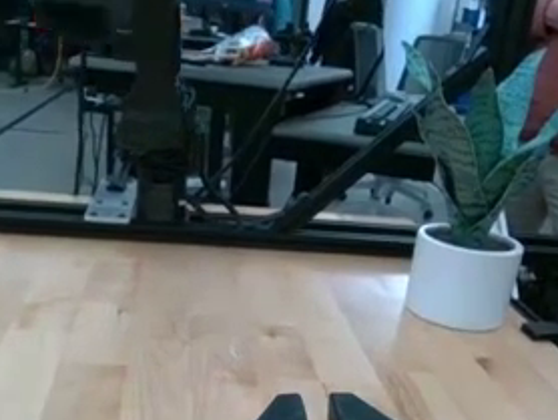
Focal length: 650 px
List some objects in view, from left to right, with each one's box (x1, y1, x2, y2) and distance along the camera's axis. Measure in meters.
- black desk: [265, 102, 436, 193]; 1.241 m
- black keyboard: [353, 98, 409, 137]; 1.340 m

